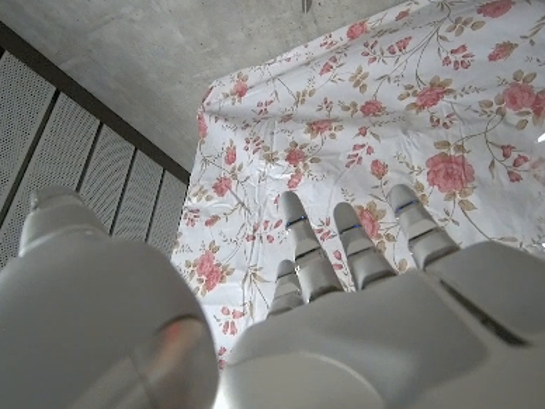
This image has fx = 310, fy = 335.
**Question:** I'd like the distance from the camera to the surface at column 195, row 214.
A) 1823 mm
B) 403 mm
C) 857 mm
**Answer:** C) 857 mm

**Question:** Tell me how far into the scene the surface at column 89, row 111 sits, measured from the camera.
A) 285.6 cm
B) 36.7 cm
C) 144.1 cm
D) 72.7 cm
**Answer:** C) 144.1 cm

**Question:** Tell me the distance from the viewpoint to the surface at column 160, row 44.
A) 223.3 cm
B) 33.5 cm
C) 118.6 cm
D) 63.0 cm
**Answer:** C) 118.6 cm

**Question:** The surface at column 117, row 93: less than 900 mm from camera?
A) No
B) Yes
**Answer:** A) No

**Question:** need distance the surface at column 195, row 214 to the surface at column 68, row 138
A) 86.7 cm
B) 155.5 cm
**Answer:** A) 86.7 cm

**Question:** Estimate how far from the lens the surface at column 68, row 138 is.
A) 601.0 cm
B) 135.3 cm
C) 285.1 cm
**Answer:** B) 135.3 cm

